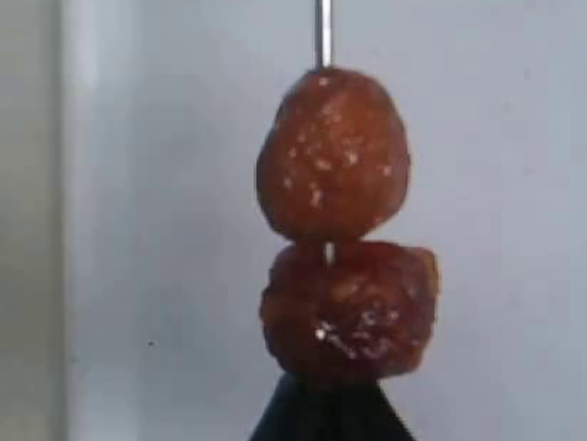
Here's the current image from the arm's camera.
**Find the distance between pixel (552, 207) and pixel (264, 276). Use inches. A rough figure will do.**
About 3 inches.

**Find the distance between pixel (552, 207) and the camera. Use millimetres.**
135 millimetres, roughly.

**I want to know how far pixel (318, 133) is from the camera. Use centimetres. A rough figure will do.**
It's roughly 10 centimetres from the lens.

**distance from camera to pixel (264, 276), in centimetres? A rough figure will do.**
Looks like 17 centimetres.

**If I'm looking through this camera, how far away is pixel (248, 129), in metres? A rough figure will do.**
Its depth is about 0.17 metres.

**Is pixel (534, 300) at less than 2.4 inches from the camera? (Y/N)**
N

